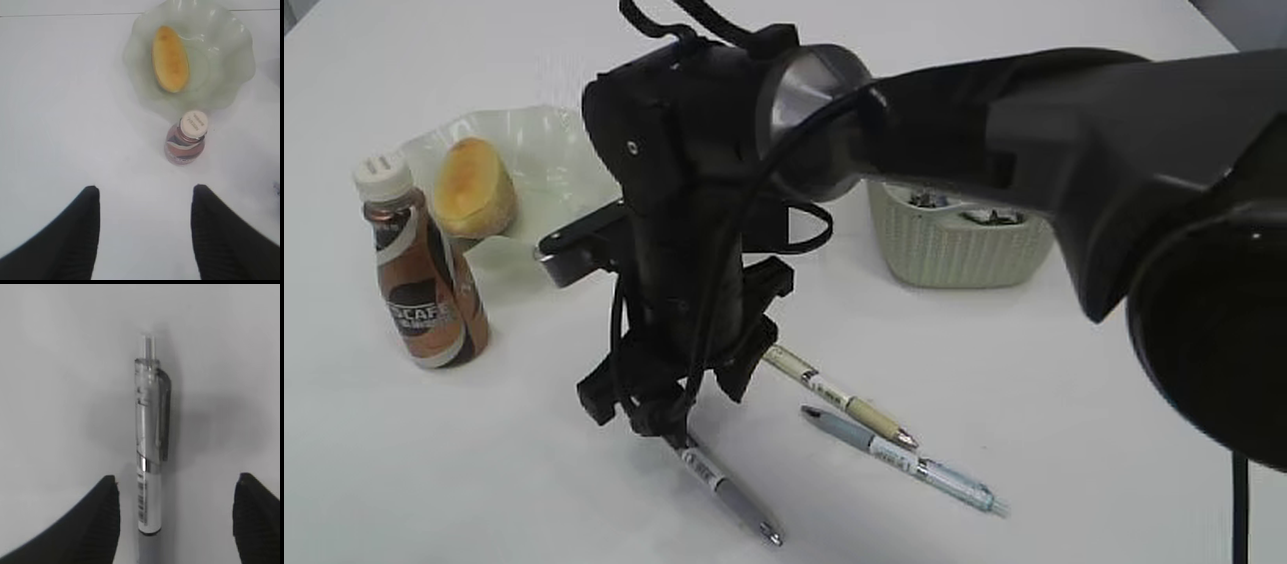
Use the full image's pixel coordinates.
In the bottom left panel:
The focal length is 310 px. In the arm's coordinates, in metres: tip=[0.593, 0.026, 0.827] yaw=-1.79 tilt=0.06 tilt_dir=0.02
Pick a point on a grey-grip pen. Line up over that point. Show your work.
Grey-grip pen: pixel (149, 462)
Spot straight below the gripper: (174, 446)
Error right in the picture ≈ -0.012 m
Error up in the picture ≈ -0.004 m
Picture right, in the arm's axes = (cos(yaw), sin(yaw)) = (cos(-1.79), sin(-1.79)) = (-0.217, -0.976)
Picture up, in the arm's axes = (-sin(yaw), cos(yaw)) = (0.976, -0.217)
Move = error right × picture right + error up × picture up = -0.012 × (-0.217, -0.976) + (-0.004) × (0.976, -0.217) = (-0.001, 0.013) m
Goal = tip + move = (0.593, 0.026) + (-0.001, 0.013) = (0.592, 0.039) m
Distance to move = √((-0.001)² + 0.013²) = 0.013 m
Lined up before moving (within 0.02 m)? 0.013 < 0.02, so yes
